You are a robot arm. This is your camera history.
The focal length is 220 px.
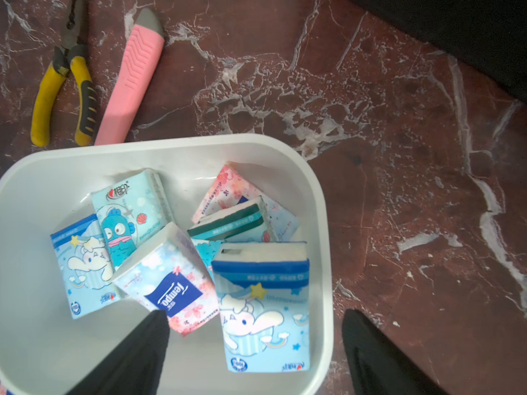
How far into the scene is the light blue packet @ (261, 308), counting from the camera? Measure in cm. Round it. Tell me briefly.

12 cm.

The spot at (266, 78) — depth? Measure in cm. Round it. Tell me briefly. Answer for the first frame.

21 cm.

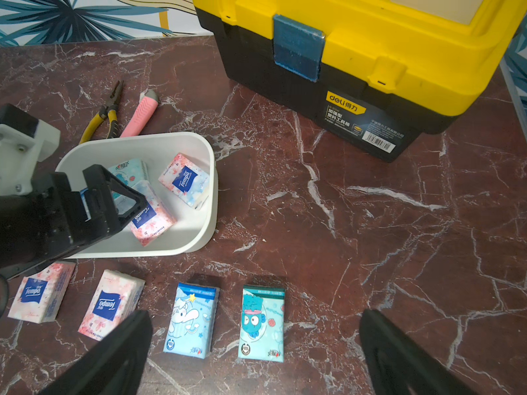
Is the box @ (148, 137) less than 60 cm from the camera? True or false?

true

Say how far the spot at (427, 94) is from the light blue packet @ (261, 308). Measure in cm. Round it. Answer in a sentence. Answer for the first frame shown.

The distance is about 21 cm.

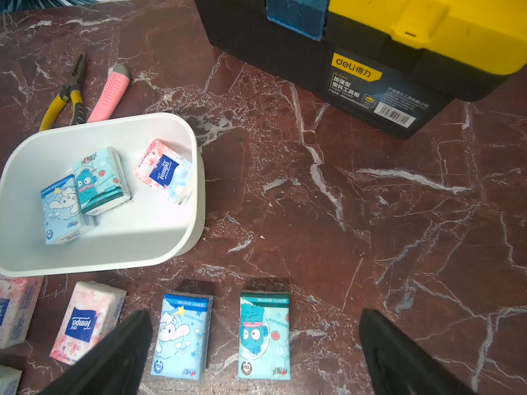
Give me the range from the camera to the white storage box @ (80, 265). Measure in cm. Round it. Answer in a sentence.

The depth is 23 cm.

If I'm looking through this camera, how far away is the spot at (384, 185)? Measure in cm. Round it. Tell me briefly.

Roughly 29 cm from the viewpoint.

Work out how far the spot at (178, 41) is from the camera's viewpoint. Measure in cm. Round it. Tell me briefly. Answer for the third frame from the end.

Approximately 22 cm.

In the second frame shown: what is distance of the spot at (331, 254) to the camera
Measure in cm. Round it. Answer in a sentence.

I'd say 31 cm.

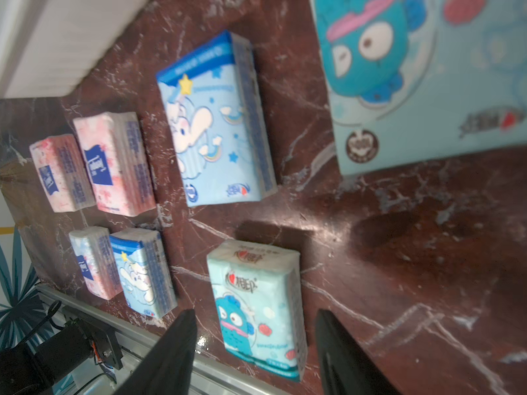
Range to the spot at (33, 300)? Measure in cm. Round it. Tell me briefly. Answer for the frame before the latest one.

Maybe 27 cm.

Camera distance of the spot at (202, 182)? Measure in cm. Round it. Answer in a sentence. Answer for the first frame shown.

That's 20 cm.

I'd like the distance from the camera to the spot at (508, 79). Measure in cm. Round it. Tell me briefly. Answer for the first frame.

Depth: 18 cm.

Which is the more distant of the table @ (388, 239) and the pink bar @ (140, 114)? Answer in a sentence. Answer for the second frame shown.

It would be the pink bar.

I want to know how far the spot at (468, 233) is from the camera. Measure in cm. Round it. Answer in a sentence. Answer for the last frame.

The camera is 10 cm from the spot at (468, 233).

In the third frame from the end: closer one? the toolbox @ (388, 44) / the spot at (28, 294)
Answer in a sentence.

The nearer one is the toolbox @ (388, 44).

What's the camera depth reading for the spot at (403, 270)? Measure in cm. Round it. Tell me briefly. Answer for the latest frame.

Approximately 11 cm.

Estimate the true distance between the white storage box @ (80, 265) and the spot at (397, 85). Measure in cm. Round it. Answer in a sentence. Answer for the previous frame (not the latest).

It comes to 37 cm.

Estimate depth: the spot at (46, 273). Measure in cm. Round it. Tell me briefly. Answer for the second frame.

About 30 cm from the camera.

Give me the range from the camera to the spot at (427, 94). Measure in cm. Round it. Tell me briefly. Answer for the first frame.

20 cm.

